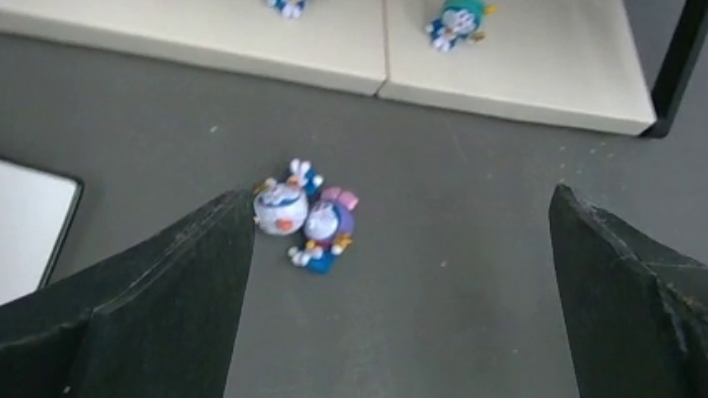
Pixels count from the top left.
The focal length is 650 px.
If someone behind the camera can't find the purple-headed toy at (329, 227), should I say check to the left or right of the teal-headed toy at (458, 24)?
Answer:
Left.
After rotating the image 360 degrees, does the purple-headed toy at (329, 227) appear to the left of the teal-headed toy at (458, 24)?
Answer:
Yes.
